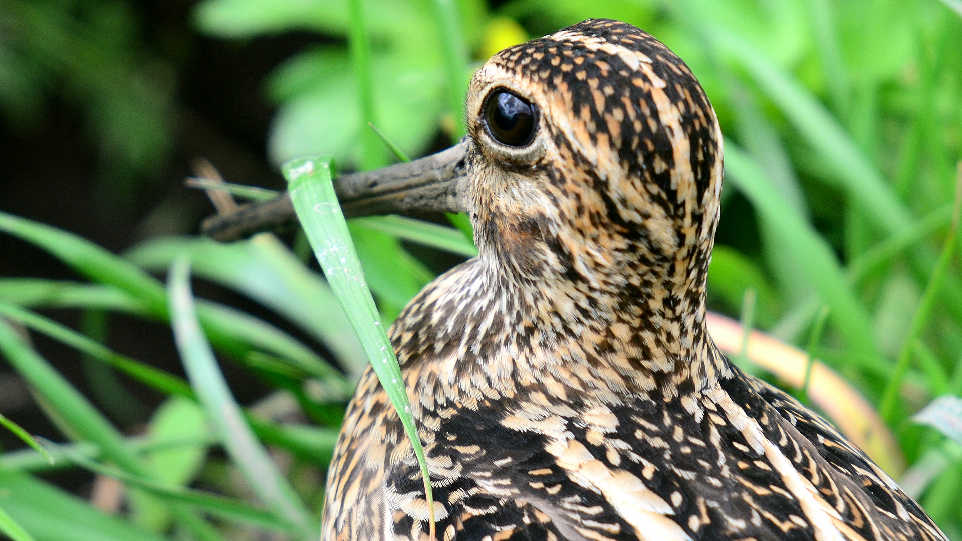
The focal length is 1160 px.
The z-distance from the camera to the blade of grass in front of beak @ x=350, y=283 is 16.6 cm.
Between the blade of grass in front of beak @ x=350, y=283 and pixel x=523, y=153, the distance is 3.1 cm.
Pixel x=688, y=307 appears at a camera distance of 17.4 cm.
